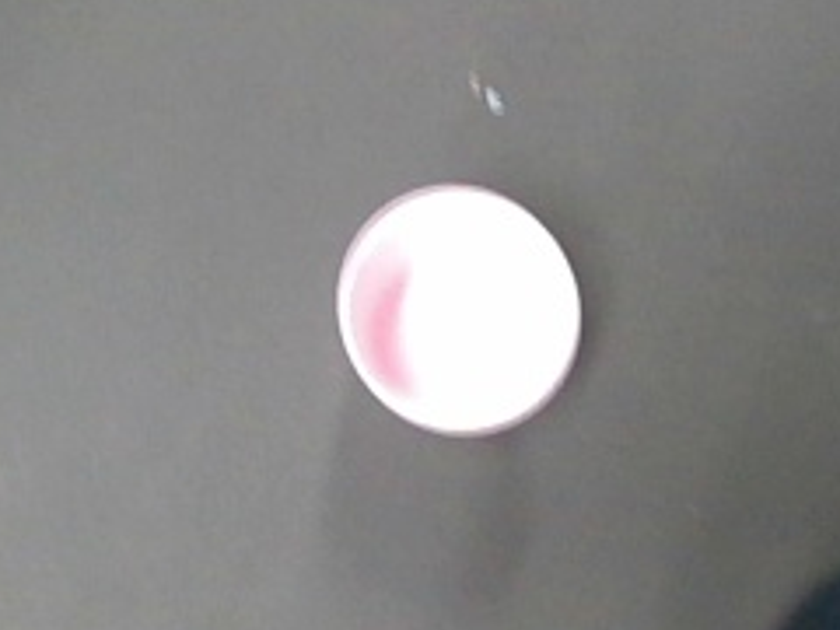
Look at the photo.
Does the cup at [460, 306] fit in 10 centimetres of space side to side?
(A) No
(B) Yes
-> (B) Yes
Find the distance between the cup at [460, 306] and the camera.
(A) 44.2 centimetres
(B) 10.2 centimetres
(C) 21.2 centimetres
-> (A) 44.2 centimetres
